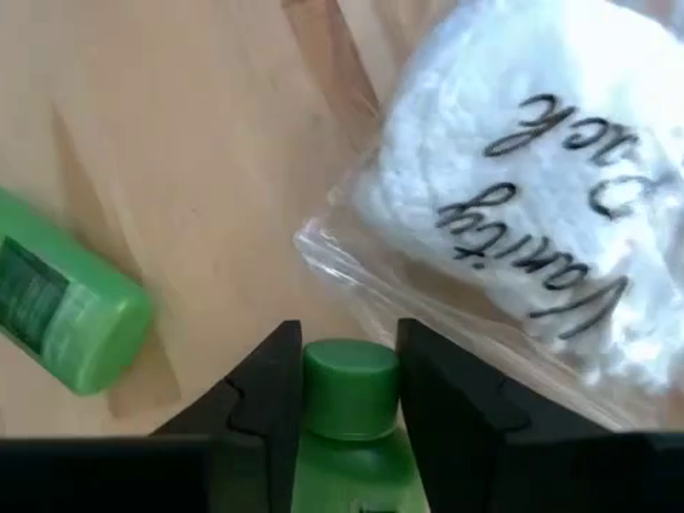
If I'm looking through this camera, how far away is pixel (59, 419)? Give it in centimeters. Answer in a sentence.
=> The distance from the camera to pixel (59, 419) is 16.1 centimeters.
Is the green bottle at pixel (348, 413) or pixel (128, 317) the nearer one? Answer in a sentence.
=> Of the green bottle at pixel (348, 413) and pixel (128, 317), the one in front from the camera's view is the green bottle at pixel (348, 413).
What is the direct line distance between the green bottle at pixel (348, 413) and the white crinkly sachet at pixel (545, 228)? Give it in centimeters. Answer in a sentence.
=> The direct distance between the green bottle at pixel (348, 413) and the white crinkly sachet at pixel (545, 228) works out to 5.5 centimeters.
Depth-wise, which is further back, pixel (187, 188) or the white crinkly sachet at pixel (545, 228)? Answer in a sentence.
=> Of pixel (187, 188) and the white crinkly sachet at pixel (545, 228), the one farther from the camera is pixel (187, 188).
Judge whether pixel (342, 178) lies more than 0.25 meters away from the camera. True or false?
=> False.
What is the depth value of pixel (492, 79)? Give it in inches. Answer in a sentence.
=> The depth of pixel (492, 79) is 3.9 inches.
